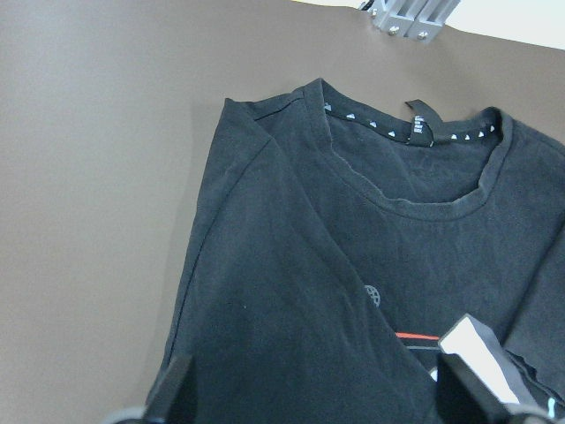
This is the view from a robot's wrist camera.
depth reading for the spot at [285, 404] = 9.6 inches
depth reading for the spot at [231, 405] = 9.2 inches
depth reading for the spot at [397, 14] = 15.5 inches
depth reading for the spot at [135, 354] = 9.8 inches
